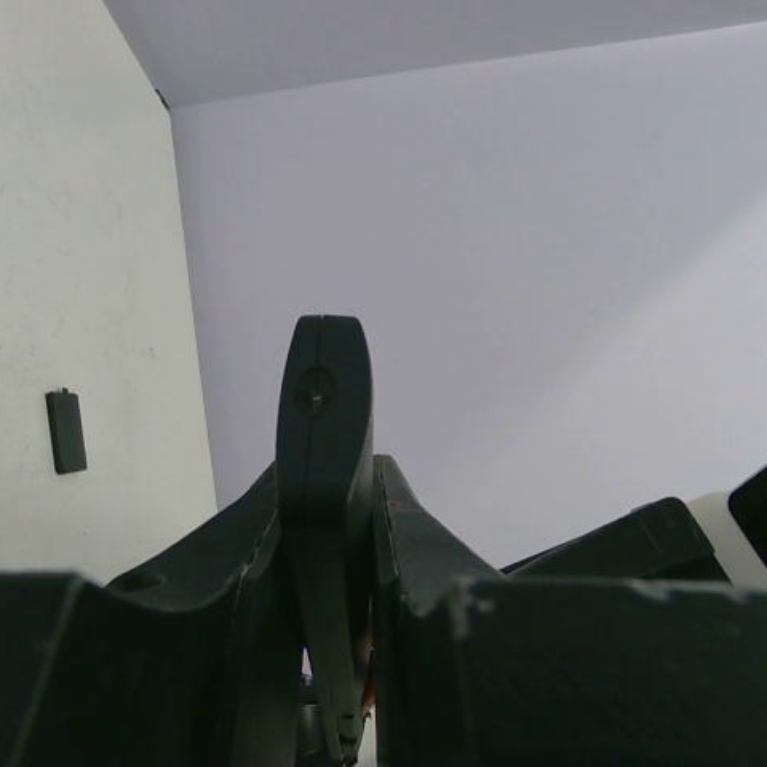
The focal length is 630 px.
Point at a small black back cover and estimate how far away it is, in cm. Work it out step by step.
Pixel: (66, 432)
Edge pixels: (61, 388), (71, 472)
Span in the image = √((71 - 61)² + (472 - 388)²) = 85 px
Physical span ≈ 5.9 cm
Depth = focal length × physical span / span in the image = 630 × 5.9 / 85 = 43.7 cm
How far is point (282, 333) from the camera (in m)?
0.878
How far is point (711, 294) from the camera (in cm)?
86.6
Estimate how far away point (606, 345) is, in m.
0.861
